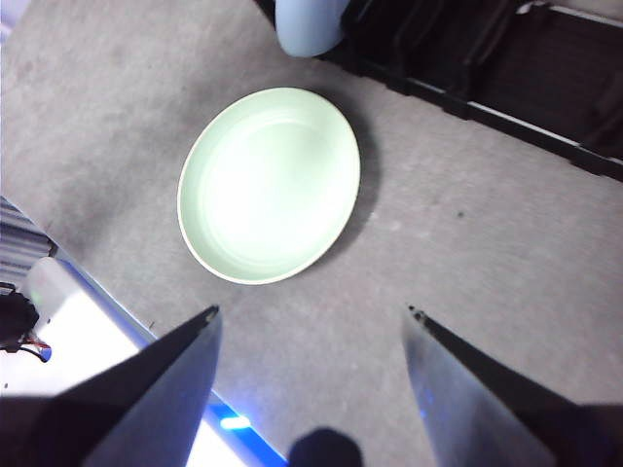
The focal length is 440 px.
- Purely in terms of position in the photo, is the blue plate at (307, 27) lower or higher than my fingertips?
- higher
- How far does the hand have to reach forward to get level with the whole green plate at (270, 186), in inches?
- 12.6 inches
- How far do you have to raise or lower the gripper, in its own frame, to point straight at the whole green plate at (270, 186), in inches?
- down 1.8 inches
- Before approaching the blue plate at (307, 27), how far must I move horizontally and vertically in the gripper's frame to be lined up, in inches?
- left 0.4 inches, then up 3.9 inches
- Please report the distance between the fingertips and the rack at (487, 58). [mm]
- 331 millimetres
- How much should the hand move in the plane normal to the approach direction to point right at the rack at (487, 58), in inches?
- right 5.7 inches, then up 2.9 inches
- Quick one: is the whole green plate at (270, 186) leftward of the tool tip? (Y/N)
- Y
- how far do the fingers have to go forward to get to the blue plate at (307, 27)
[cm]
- 30.4 centimetres
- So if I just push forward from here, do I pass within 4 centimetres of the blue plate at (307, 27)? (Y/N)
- N
